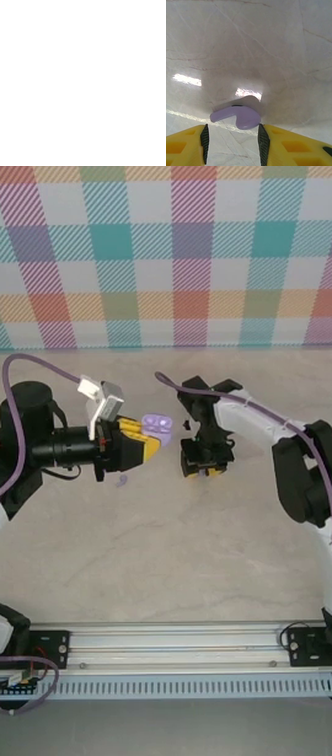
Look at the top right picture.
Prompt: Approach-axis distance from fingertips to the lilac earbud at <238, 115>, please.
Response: Roughly 0.6 centimeters.

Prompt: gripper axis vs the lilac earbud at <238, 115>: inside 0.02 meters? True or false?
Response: True.

